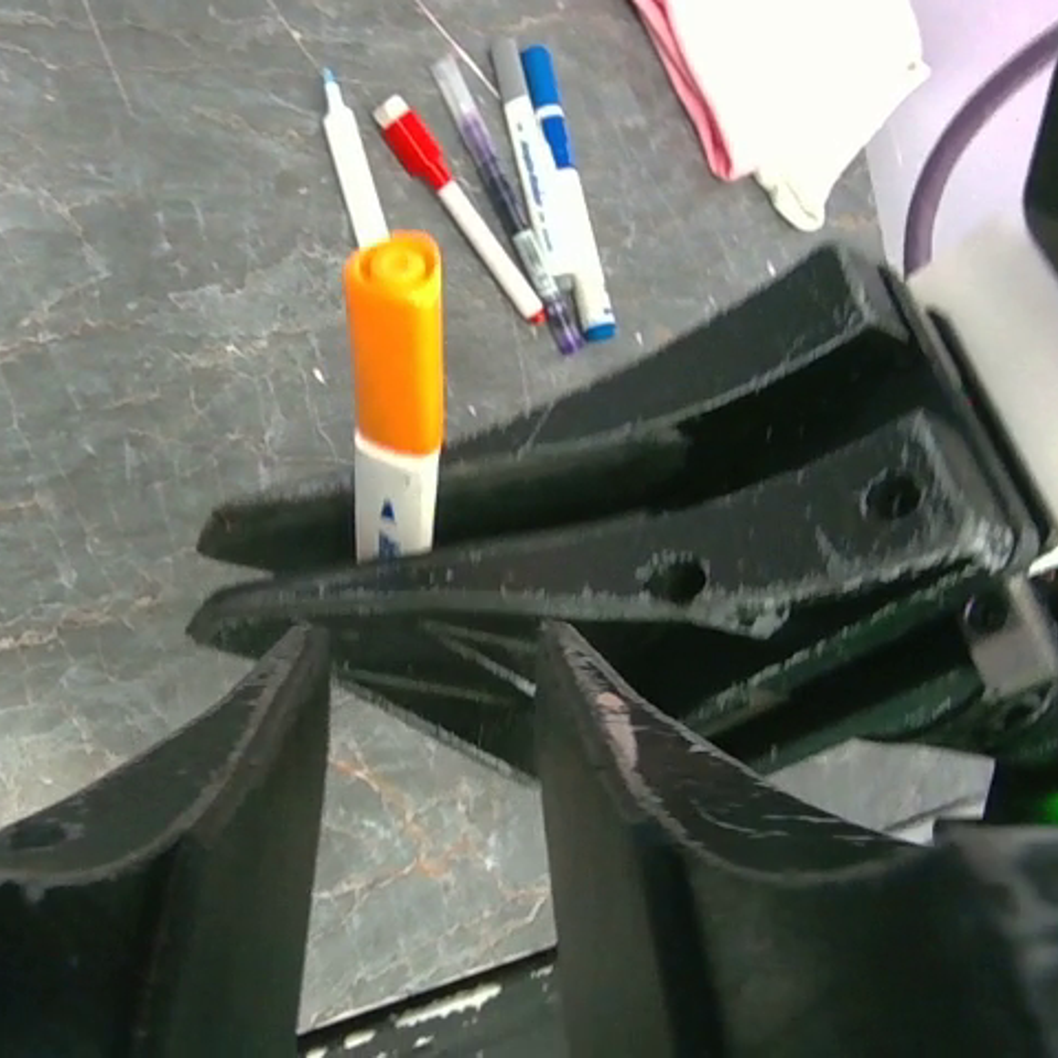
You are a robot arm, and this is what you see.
A gripper closing on the orange-tipped marker pen at pixel column 393, row 270 needs an opening of about 0.012 meters.
The orange-tipped marker pen at pixel column 393, row 270 and the white pen at pixel column 413, row 144 are 0.303 meters apart.
